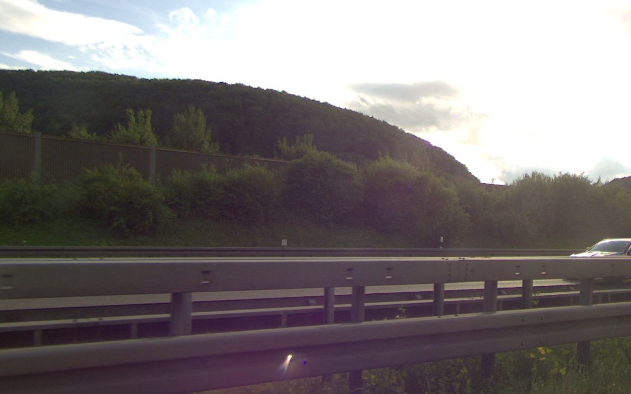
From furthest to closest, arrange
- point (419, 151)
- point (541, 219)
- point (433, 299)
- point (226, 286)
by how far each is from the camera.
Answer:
1. point (419, 151)
2. point (541, 219)
3. point (433, 299)
4. point (226, 286)

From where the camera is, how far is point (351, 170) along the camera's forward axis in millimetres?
28476

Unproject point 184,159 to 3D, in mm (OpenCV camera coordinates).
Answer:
(-6945, -1929, 28483)

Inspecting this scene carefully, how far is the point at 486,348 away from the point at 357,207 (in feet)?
80.6

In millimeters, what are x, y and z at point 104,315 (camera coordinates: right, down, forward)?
(-1760, 962, 4421)

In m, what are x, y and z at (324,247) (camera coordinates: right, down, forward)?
(0.44, 2.18, 22.56)

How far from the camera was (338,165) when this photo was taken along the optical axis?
28686 millimetres

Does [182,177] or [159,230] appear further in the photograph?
[182,177]

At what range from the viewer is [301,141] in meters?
34.7

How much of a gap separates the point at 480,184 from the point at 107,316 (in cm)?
3682

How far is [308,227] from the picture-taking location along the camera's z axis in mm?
27351

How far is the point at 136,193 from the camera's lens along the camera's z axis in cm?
2324

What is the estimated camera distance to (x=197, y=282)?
319 centimetres

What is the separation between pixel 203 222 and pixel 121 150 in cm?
582

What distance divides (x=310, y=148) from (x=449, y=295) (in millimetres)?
28631

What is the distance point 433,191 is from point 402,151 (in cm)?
1120

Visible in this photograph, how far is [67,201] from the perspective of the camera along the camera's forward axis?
22.8 meters

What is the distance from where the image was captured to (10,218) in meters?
21.6

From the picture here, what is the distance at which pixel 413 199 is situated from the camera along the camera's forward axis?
2921 centimetres

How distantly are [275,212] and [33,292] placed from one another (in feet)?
80.1

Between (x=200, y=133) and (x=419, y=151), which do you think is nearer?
(x=200, y=133)

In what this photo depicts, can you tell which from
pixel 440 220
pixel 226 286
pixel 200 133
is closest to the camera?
pixel 226 286
